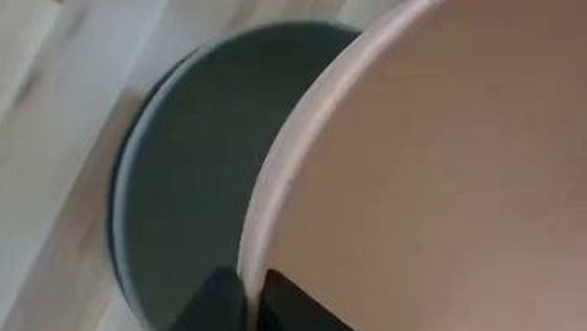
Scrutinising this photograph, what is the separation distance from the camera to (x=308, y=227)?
120mm

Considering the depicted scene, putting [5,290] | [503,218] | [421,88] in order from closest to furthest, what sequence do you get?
[421,88], [503,218], [5,290]

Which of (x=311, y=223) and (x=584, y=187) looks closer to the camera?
(x=311, y=223)

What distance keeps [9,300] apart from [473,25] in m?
0.233

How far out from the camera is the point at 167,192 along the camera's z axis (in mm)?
204

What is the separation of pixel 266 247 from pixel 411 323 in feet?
0.210

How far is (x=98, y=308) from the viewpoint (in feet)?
0.860

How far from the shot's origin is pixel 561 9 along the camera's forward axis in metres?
0.126

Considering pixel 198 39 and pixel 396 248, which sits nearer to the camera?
pixel 396 248

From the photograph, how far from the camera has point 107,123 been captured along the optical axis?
260 mm

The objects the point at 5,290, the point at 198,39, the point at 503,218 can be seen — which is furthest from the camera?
the point at 198,39

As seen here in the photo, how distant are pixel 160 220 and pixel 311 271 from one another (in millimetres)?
98

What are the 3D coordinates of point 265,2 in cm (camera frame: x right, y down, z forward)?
(-1.6, -8.6, 29.4)

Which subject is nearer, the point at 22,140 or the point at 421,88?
the point at 421,88

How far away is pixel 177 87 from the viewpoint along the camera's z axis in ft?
0.665

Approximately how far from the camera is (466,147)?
0.138 metres

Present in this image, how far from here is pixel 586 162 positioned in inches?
6.00

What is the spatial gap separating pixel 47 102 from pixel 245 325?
0.206m

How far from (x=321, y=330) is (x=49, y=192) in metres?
0.211

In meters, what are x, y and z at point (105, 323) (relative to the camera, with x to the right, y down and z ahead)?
(-0.097, 0.082, 0.264)

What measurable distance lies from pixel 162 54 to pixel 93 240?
0.330 ft

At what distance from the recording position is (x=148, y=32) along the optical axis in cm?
26.7

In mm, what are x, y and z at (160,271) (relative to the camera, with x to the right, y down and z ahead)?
(-52, 42, 204)
